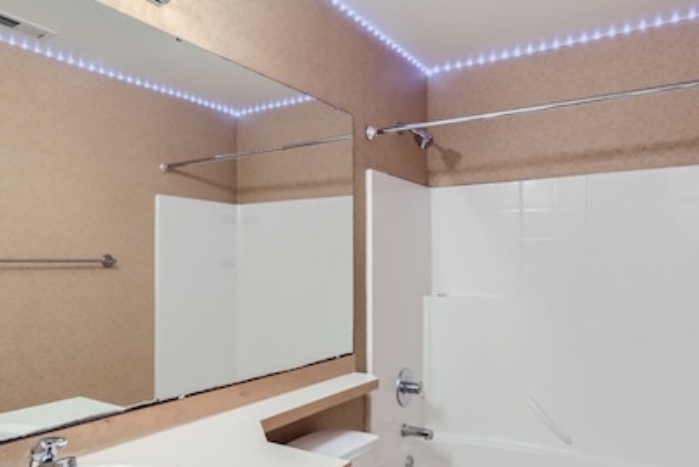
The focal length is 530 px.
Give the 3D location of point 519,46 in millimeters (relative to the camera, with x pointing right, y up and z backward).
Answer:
(860, 951, -2843)

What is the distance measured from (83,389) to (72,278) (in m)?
0.28

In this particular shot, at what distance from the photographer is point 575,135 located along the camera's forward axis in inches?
109

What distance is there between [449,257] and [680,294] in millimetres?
1078

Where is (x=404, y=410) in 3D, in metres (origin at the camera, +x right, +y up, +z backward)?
(0.27, -0.89, -2.64)

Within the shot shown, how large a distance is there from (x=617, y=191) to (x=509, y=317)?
2.64 feet

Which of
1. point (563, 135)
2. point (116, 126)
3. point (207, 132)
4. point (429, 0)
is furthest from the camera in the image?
point (563, 135)

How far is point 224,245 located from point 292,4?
969mm

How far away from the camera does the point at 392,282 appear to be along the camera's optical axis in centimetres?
260

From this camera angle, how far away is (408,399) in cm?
265

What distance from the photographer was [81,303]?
4.24 feet

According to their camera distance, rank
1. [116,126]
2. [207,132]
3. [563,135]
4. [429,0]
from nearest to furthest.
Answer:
[116,126], [207,132], [429,0], [563,135]

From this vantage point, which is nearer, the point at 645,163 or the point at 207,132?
the point at 207,132

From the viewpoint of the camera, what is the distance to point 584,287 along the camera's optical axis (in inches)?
107

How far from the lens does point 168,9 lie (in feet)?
4.97

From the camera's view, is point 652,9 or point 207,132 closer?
point 207,132

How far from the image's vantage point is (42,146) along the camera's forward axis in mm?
1221

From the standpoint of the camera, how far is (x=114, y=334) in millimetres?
1376

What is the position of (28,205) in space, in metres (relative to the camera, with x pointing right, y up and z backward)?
(-0.75, 0.07, -1.17)

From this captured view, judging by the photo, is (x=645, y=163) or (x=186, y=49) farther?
(x=645, y=163)

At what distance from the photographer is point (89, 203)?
1323mm

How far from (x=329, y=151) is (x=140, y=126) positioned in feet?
3.00

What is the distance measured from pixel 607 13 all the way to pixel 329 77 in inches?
51.1
